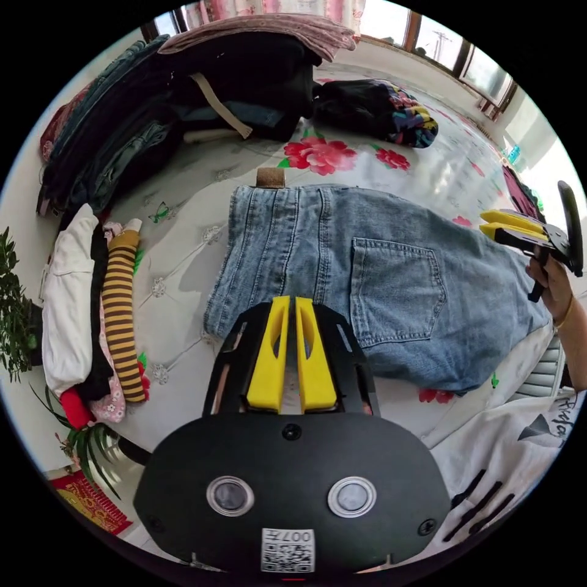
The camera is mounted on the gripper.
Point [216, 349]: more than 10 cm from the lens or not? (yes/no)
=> Yes
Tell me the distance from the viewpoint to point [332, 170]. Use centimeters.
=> Point [332, 170] sits about 25.5 cm away.
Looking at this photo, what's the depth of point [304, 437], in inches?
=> It's roughly 1.8 in from the lens.
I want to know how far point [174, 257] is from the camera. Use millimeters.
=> Depth: 229 mm.
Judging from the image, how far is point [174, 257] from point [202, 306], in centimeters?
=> Around 10.1 cm.
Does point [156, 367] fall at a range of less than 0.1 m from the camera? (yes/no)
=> No
